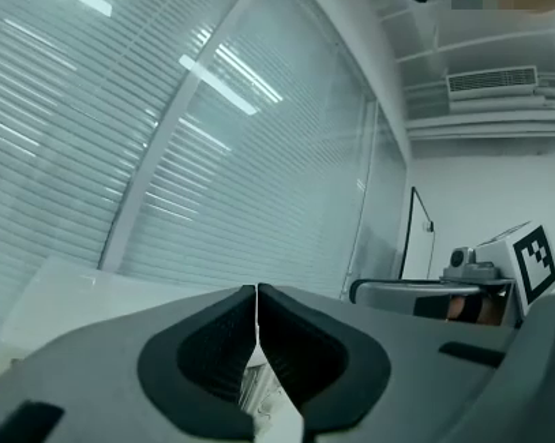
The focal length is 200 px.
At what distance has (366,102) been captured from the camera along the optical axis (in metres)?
1.113

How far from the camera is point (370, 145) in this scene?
1.164 metres

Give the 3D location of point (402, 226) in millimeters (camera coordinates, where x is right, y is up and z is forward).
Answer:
(1170, -80, 1831)

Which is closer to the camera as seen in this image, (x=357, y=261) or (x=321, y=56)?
(x=321, y=56)

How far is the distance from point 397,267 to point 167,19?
2.234 m

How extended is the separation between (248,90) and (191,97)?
0.193 meters

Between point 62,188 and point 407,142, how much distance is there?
2.348 meters

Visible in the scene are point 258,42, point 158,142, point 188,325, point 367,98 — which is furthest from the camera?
point 367,98

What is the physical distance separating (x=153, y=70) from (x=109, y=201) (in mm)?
305

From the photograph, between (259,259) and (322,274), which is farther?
(322,274)

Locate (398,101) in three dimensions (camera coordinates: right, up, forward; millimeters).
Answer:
(1137, 1031, 1558)

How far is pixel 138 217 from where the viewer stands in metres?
0.379

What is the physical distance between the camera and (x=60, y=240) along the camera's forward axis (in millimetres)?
269

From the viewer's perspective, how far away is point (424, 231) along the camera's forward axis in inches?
51.34

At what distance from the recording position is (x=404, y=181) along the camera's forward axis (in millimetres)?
1834

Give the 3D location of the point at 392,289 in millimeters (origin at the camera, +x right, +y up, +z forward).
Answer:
(99, -61, 170)

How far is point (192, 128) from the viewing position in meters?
0.430

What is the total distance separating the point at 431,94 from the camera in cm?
163.4

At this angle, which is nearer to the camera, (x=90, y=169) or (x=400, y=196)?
(x=90, y=169)

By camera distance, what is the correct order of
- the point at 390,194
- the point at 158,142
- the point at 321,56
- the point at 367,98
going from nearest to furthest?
the point at 158,142 < the point at 321,56 < the point at 367,98 < the point at 390,194

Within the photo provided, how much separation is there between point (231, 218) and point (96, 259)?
34.0 cm

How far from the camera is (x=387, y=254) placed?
161.1 cm

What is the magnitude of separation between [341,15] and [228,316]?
1443 millimetres
